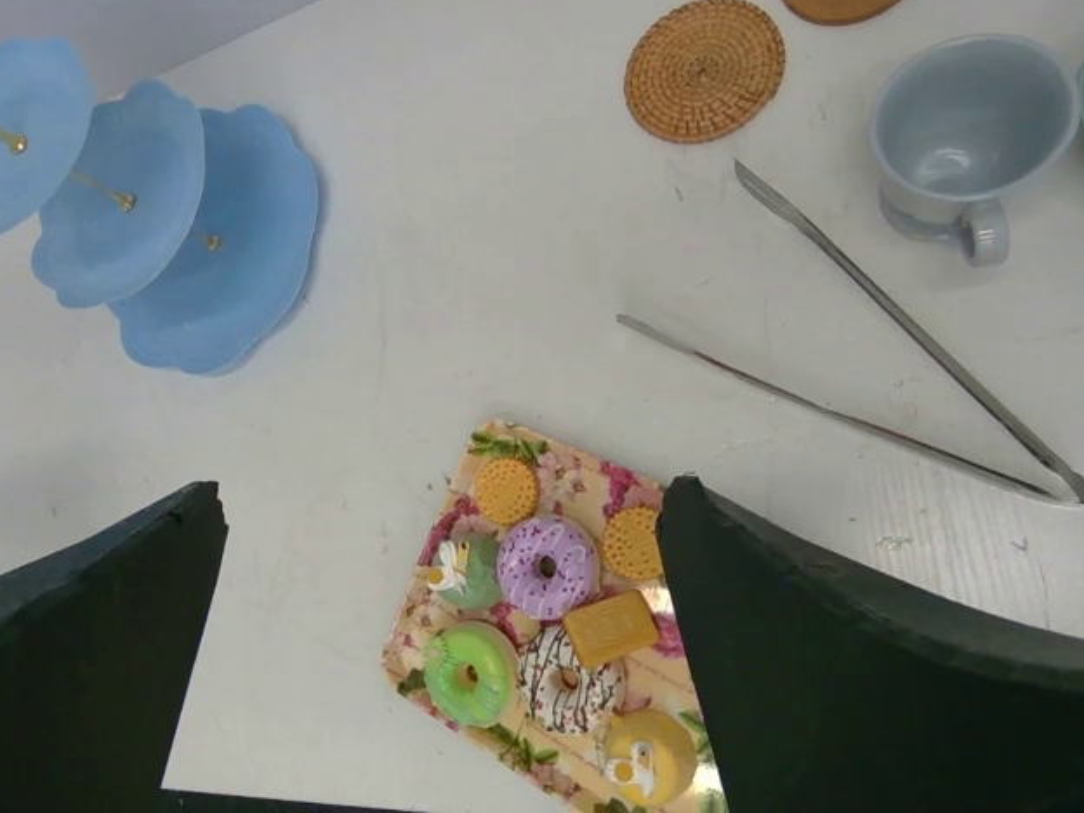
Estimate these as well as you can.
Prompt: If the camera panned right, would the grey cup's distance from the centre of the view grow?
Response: no

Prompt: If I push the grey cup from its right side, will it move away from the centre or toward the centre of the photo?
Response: toward the centre

